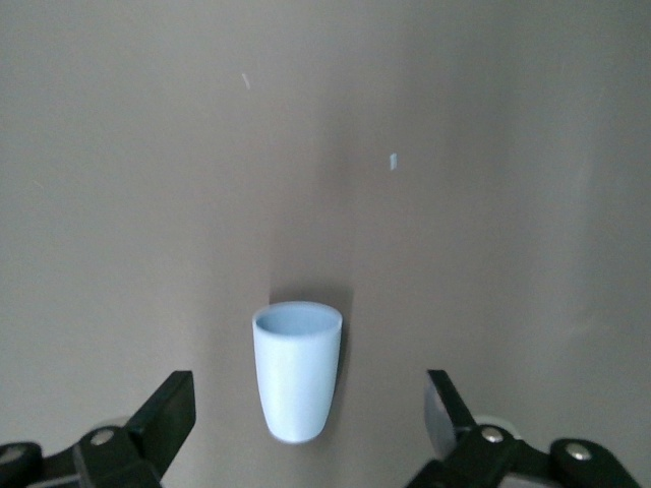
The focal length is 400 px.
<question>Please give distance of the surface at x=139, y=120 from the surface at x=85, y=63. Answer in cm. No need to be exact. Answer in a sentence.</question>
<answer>Taking depth into account, the surface at x=139, y=120 and the surface at x=85, y=63 are 7cm apart.</answer>
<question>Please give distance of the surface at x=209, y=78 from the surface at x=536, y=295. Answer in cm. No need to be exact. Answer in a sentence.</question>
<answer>Taking depth into account, the surface at x=209, y=78 and the surface at x=536, y=295 are 39cm apart.</answer>
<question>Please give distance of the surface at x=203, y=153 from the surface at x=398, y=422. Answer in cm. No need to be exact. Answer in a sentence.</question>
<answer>Taking depth into account, the surface at x=203, y=153 and the surface at x=398, y=422 are 33cm apart.</answer>
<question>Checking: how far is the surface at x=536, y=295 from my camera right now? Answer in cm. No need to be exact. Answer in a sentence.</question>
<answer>In this image, the depth of the surface at x=536, y=295 is roughly 40cm.</answer>
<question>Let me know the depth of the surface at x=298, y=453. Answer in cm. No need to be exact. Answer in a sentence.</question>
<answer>Relative to the camera, the surface at x=298, y=453 sits at a depth of 39cm.</answer>
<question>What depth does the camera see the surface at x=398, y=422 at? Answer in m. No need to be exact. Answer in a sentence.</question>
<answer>The distance between the lens and the surface at x=398, y=422 is 0.40m.</answer>
